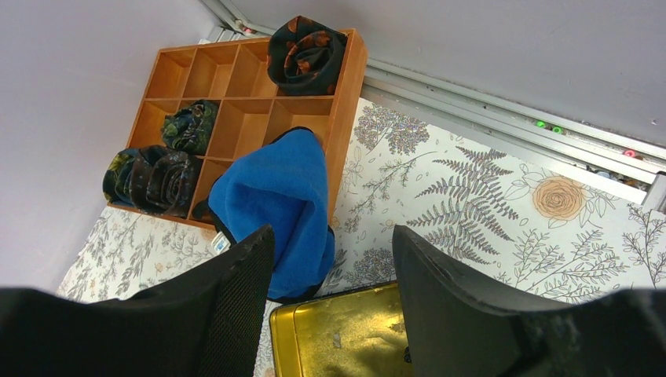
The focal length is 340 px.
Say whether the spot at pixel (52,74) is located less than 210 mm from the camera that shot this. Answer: no
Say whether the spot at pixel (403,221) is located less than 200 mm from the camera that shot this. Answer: no
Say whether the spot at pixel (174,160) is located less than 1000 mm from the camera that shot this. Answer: yes
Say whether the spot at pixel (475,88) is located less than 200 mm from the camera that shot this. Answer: no
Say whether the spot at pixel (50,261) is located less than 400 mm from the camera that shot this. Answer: no
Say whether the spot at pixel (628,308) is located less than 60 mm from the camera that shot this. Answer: yes
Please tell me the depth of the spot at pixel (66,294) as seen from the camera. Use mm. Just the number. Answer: 564
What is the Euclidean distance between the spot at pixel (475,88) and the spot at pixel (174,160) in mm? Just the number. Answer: 387
